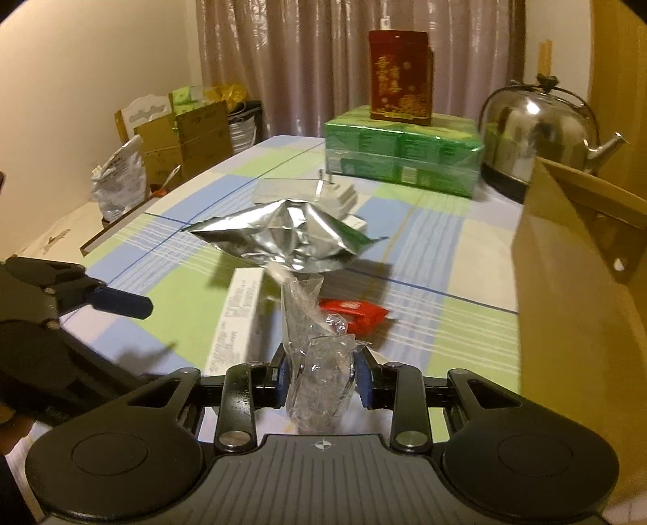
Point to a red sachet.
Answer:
[354, 315]

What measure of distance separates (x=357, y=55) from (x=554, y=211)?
139.7 centimetres

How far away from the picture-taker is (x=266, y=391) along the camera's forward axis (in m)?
0.091

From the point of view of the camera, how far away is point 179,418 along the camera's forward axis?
2.40 inches

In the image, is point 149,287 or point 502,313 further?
point 149,287

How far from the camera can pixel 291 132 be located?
4.991ft

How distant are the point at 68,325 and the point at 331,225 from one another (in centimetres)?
32.2

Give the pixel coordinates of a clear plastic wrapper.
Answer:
(318, 364)

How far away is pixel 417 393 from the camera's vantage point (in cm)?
7.6

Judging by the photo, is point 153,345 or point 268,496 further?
point 153,345

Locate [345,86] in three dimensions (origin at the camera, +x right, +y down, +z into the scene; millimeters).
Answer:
(115, -949, 1252)

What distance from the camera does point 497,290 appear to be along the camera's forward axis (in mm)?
283

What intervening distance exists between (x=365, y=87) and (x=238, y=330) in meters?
1.465

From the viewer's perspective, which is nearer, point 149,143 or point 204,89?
point 149,143

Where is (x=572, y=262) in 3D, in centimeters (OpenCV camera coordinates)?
(16.2, -1.2, 14.6)

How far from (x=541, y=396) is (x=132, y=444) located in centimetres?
21.3

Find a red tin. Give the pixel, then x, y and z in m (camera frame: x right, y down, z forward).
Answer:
[398,77], at (0.126, -0.337, 0.406)

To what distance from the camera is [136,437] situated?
4.9cm

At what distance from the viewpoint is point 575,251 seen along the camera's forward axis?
0.470ft

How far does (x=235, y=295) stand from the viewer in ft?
0.778
